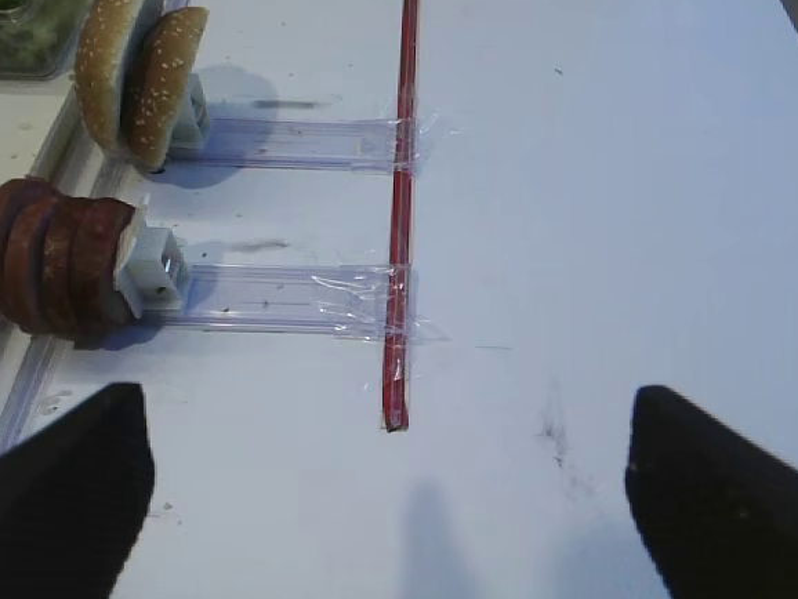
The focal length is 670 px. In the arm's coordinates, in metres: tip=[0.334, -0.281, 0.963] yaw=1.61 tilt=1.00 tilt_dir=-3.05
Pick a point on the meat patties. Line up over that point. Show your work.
Meat patties: at (55, 258)
Going straight down, the gripper lands at: (420, 595)
Error right in the image ~ -0.146 m
Error up in the image ~ 0.117 m
Image right, in the arm's axes = (cos(yaw), sin(yaw)) = (cos(1.61), sin(1.61)) = (-0.039, 0.999)
Image up, in the arm's axes = (-sin(yaw), cos(yaw)) = (-0.999, -0.039)
Move = error right * image right + error up * image up = -0.146 * (-0.039, 0.999) + 0.117 * (-0.999, -0.039) = (-0.111, -0.150) m
New position = tip + move = (0.334, -0.281) + (-0.111, -0.150) = (0.223, -0.431) m
Distance to move = sqrt((-0.111)**2 + (-0.150)**2) = 0.187 m
Lined up already (within 0.02 m)? 0.187 >= 0.02, so no
